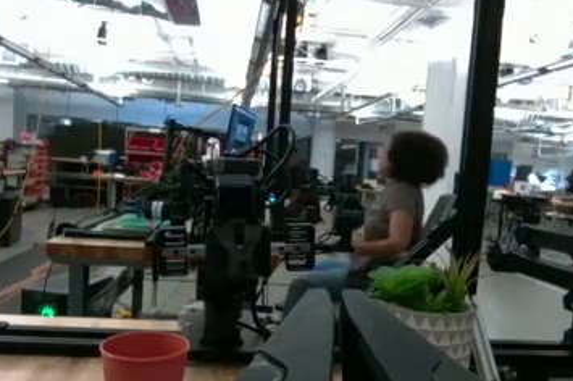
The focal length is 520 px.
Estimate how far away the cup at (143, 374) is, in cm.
45.4
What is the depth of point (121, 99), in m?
5.150
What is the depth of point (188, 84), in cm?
511.5
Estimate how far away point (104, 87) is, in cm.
508.7
